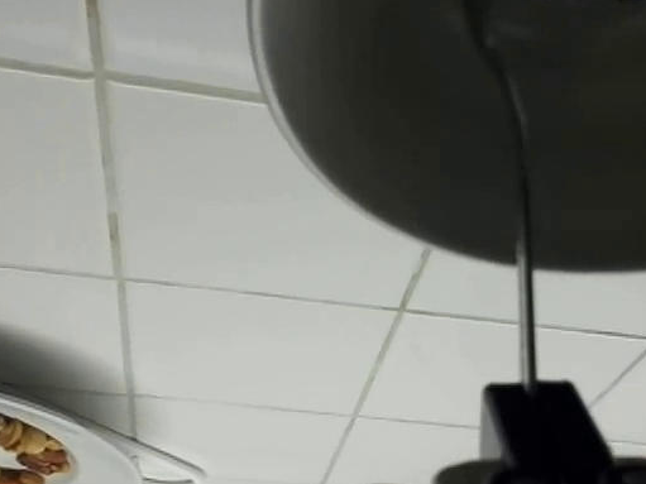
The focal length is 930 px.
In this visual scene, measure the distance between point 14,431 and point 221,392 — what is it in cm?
9.7

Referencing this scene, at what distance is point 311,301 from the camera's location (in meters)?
0.38

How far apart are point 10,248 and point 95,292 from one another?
1.53 inches

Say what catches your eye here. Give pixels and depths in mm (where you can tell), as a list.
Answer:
- plate (103, 482): 491 mm
- spoon (524, 171)

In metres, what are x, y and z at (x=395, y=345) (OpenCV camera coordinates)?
(0.032, 0.046, 0.403)

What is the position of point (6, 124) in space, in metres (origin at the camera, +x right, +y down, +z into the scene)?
(-0.097, -0.036, 0.296)

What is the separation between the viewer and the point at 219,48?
263mm

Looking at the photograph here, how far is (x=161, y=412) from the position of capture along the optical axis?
0.48 meters

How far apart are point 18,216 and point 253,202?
8.6cm

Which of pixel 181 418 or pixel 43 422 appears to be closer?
pixel 43 422

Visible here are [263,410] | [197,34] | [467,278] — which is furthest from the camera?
[263,410]

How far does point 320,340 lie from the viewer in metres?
0.40

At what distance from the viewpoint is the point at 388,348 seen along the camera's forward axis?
406 millimetres

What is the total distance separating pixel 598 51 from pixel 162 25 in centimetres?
11.4

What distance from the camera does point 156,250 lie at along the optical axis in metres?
0.35

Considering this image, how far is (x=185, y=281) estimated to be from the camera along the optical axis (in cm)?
36.9

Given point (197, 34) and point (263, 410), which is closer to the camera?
point (197, 34)

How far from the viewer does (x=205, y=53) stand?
26.5 centimetres
